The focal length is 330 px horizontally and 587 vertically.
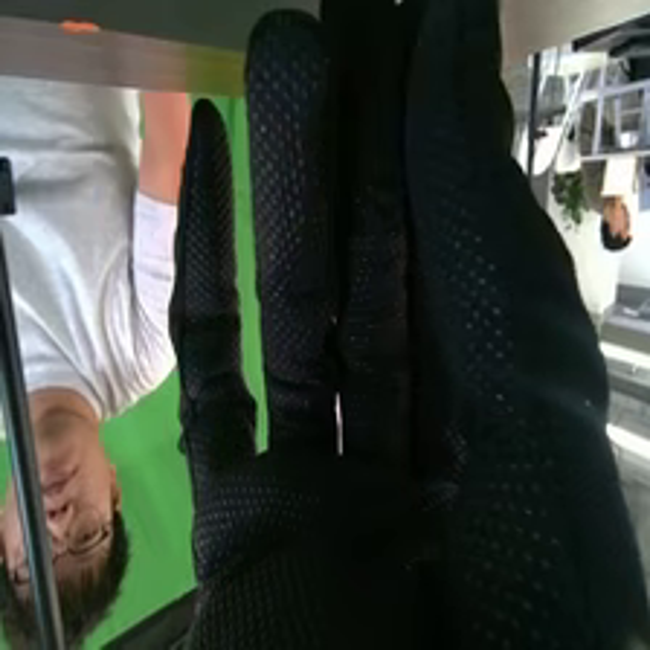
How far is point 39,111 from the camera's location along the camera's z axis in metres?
0.540

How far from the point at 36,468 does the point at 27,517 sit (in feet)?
0.098

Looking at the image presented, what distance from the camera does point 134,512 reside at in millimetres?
1329

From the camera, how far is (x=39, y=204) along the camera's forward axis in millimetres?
553

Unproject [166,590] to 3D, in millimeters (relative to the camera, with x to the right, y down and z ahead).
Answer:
(-717, 670, 1446)

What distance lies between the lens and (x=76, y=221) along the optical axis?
58.1cm

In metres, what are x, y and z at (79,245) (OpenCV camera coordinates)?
(-0.449, -0.079, 0.587)

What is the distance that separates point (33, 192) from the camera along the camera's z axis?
548mm

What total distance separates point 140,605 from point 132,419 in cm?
46.8

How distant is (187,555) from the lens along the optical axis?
4.908 ft

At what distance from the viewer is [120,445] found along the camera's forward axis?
1.269 meters

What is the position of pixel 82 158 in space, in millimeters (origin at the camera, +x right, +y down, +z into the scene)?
(-437, -165, 578)

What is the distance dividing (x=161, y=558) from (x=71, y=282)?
3.495 feet

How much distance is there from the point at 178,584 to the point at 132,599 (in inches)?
7.38

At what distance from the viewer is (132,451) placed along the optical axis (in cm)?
129.8

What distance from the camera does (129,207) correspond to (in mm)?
631
